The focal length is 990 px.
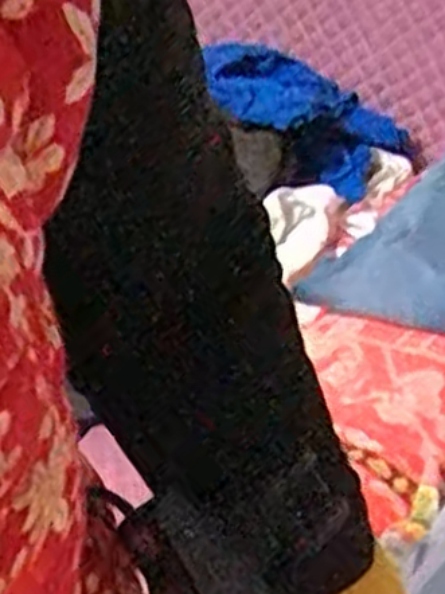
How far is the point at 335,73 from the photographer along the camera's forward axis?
4.377 ft

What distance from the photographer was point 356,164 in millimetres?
1211

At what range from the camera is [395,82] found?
4.103ft

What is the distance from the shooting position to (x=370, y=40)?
1273 mm

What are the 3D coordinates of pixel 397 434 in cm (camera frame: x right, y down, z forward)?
(14.7, 11.6, 82.1)

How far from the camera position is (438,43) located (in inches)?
46.98

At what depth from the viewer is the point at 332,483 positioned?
420mm

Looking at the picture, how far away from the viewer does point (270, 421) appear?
0.417 m

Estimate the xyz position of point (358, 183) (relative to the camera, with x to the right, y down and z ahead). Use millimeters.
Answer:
(163, -135, 1197)

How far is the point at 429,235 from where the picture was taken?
1.031 metres

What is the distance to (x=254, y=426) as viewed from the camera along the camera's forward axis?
1.372ft

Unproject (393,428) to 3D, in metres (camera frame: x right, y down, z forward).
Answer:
(0.144, 0.111, 0.825)
